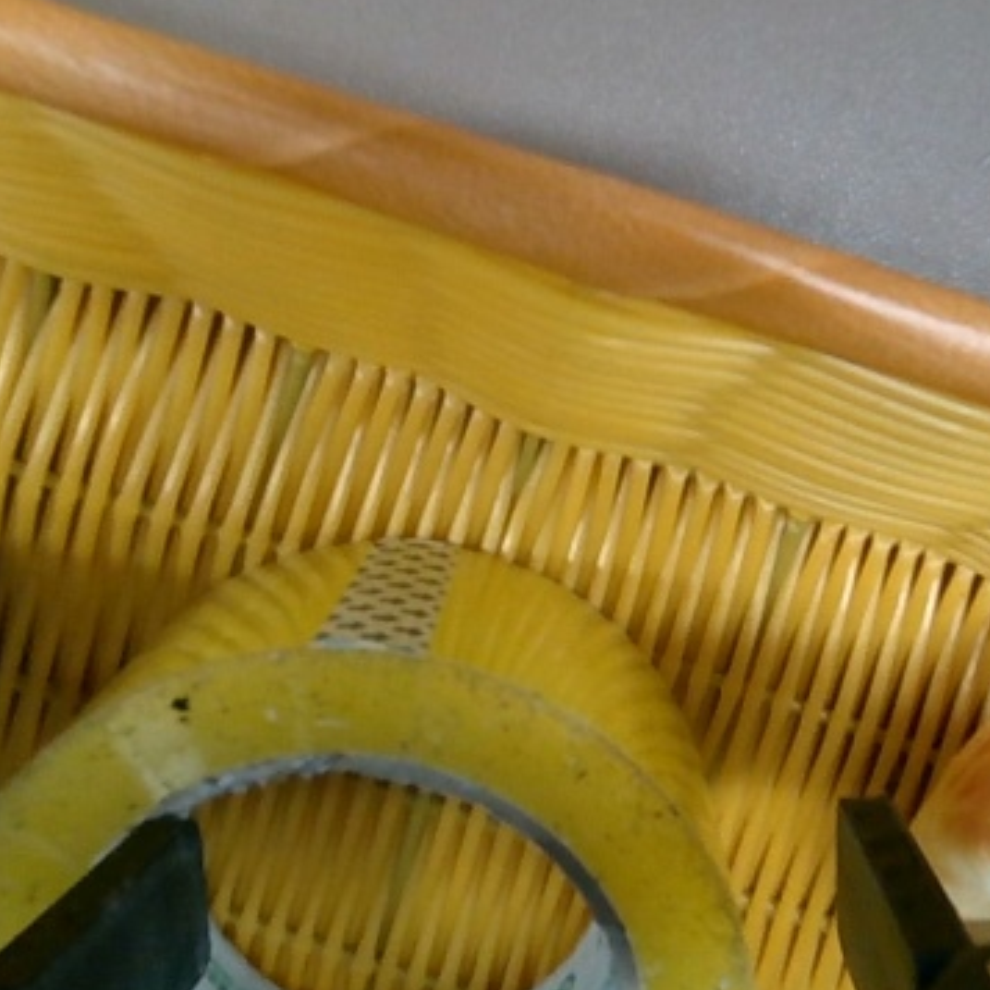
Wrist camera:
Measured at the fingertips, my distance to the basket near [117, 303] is 10.6 cm.
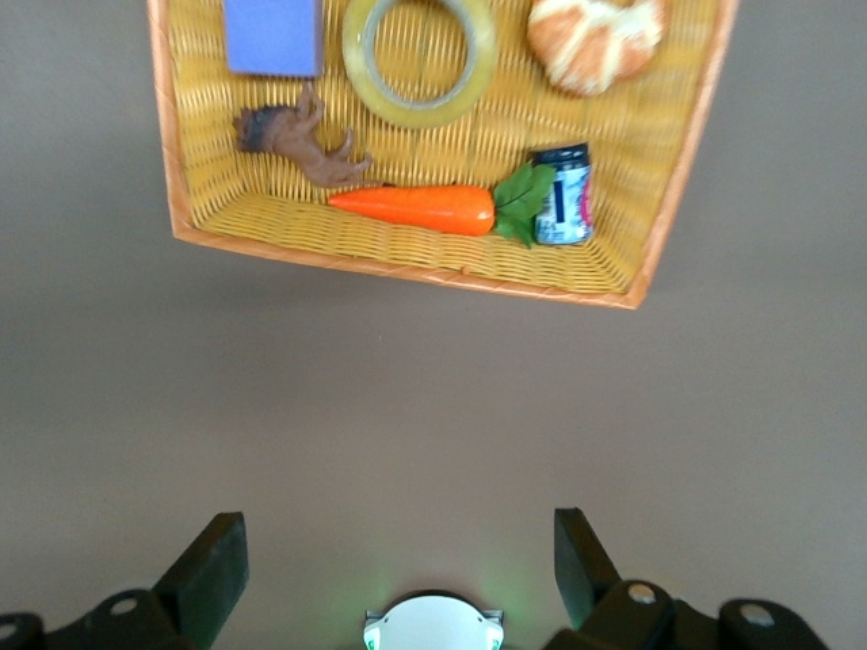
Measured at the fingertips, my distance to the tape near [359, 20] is 34.9 cm.
